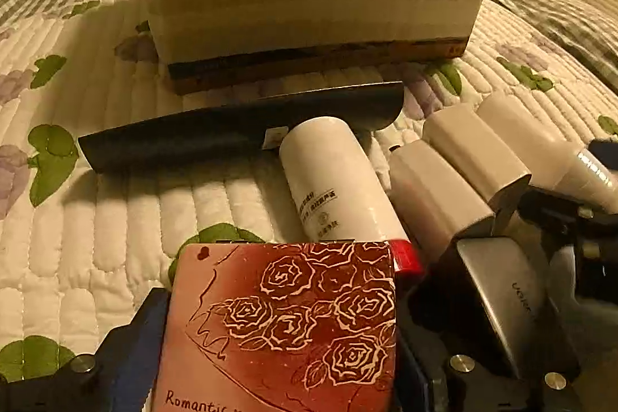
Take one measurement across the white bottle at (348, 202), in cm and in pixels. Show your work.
Physical span ≈ 3.4 cm
Endpoints: (302, 226), (381, 186)
Span in the image = √((381 − 302)² + (226 − 186)²) = 89 px
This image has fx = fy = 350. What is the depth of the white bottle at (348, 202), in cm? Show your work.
Depth = focal length × physical span ÷ span in the image = 350 × 3.4 ÷ 89 = 13.4 cm
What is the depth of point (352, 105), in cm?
14.6
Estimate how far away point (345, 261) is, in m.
0.097
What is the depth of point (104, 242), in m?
0.124
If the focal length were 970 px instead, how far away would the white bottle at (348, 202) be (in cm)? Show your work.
Depth = focal length × physical span ÷ span in the image = 970 × 3.4 ÷ 89 = 37.1 cm
